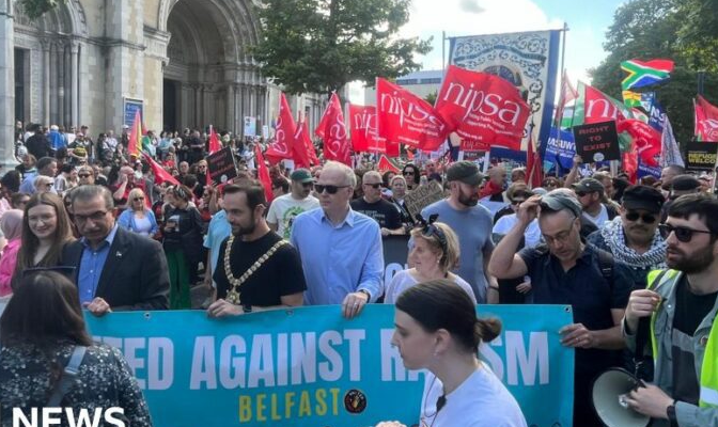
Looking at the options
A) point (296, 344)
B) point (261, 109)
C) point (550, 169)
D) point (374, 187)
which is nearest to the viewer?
point (296, 344)

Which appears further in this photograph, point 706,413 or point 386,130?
point 386,130

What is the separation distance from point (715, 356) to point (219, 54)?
32566 mm

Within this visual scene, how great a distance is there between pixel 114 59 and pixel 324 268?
2141cm

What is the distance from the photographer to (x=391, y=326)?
394 centimetres

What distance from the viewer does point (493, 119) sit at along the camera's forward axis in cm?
1039

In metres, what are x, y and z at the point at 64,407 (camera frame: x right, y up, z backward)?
(-0.99, -0.65, -2.30)

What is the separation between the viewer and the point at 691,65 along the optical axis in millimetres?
27216

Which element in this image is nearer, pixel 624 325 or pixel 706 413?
pixel 706 413

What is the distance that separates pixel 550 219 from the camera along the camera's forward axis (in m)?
3.64

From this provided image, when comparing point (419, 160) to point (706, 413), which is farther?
point (419, 160)

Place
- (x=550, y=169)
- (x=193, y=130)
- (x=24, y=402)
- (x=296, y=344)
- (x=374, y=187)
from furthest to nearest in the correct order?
(x=193, y=130)
(x=550, y=169)
(x=374, y=187)
(x=296, y=344)
(x=24, y=402)

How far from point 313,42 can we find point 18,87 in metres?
11.0

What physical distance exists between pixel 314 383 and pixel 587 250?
1.65 m

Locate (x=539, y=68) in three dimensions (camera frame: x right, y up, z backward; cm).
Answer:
(306, 247, -1205)

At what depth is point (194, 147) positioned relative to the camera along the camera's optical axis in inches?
955

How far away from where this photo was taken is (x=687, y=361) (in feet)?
9.18

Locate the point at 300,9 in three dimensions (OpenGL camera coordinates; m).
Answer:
(-2.32, 8.14, -27.64)

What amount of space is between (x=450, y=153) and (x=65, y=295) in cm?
1185

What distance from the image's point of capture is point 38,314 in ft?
7.69

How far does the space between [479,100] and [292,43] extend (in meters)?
18.3

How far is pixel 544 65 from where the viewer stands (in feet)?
39.4

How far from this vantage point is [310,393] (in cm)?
387
